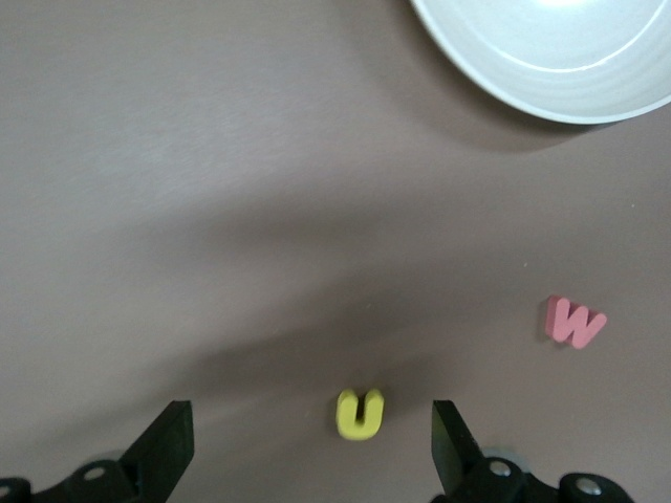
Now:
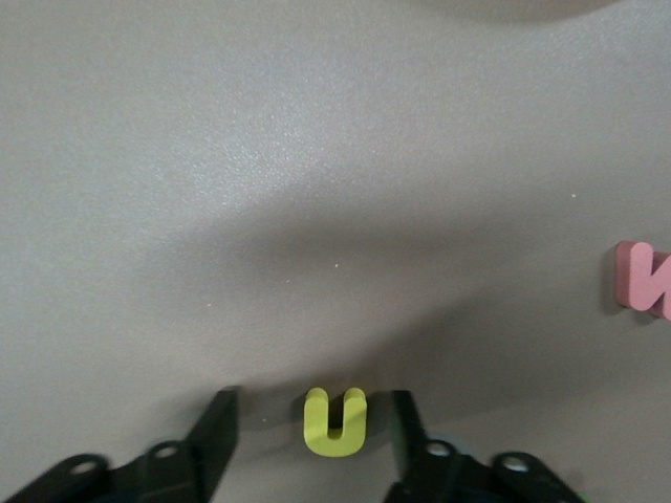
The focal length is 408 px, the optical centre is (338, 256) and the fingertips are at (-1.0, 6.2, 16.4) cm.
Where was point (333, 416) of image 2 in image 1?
[358, 410]
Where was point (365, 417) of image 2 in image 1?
[381, 411]
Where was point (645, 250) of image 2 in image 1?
[565, 303]
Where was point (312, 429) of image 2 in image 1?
[344, 419]
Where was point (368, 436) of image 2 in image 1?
[381, 425]
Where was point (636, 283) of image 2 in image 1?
[558, 324]
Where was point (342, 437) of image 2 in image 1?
[364, 426]
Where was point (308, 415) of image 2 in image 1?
[341, 409]
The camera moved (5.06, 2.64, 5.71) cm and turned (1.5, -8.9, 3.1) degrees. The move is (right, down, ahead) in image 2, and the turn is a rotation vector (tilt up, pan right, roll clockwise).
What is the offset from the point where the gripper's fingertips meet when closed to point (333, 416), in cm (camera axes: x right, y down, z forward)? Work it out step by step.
Same point in image 1: (358, 410)
Lens distortion: small
Corrected for the turn = (358, 410) rotated by (-1.5, 8.9, -3.1) degrees = (432, 423)
Shift in x = 432 - 333 = 99 px
Pixels from centre = 432 - 338 = 94 px
Depth = (focal length × move right - pixels from centre × move ahead) / shift = (408 × 5.06 - 94 × 5.71) / 99 = (2064.48 - 536.74) / 99 = 1527.74 / 99 = 15.4 cm
Right of the camera = (x - centre x) × depth / focal length = (333 - 338) × 15.4 / 408 = -0.2 cm
Down from the camera = (y - centre y) × depth / focal length = (416 - 256) × 15.4 / 408 = 6.0 cm
Offset = (right, down, depth) - fingertips = (-0.2, 6.0, 15.4) - (-1.0, 6.2, 16.4) = (0.8, -0.2, -1.0) cm
Between the fingers? yes
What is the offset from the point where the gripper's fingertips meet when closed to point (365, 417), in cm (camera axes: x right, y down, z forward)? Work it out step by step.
Same point in image 1: (381, 411)
Lens distortion: small
Corrected for the turn = (381, 411) rotated by (-1.5, 8.9, -3.1) degrees = (457, 424)
Shift in x = 457 - 365 = 92 px
Pixels from centre = 457 - 338 = 119 px
Depth = (focal length × move right - pixels from centre × move ahead) / shift = (408 × 5.06 - 119 × 5.71) / 92 = (2064.48 - 679.49) / 92 = 1384.99 / 92 = 15.1 cm
Right of the camera = (x - centre x) × depth / focal length = (365 - 338) × 15.1 / 408 = 1.0 cm
Down from the camera = (y - centre y) × depth / focal length = (417 - 256) × 15.1 / 408 = 6.0 cm
Offset = (right, down, depth) - fingertips = (1.0, 6.0, 15.1) - (-1.0, 6.2, 16.4) = (2.0, -0.2, -1.3) cm
Between the fingers? maybe
